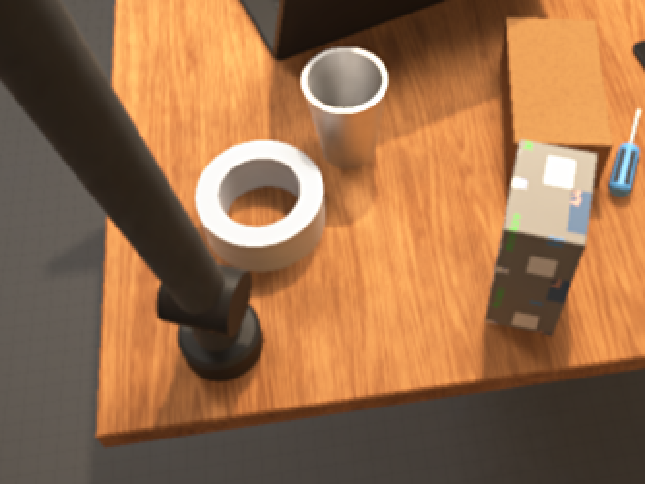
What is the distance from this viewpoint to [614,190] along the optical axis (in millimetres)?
828

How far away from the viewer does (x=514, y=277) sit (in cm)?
70.1

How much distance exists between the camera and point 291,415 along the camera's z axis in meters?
0.771

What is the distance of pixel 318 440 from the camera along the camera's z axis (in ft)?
5.022

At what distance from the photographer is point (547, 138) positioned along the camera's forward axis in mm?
793

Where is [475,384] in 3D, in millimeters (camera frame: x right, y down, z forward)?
(133, 123, 762)

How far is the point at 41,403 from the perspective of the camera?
1603mm

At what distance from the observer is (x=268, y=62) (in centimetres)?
95.3

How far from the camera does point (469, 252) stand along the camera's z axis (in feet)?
2.690

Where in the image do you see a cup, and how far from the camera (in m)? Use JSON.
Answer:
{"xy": [345, 90], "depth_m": 0.857}

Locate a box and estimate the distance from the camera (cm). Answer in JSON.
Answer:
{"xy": [541, 237], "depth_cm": 63.9}
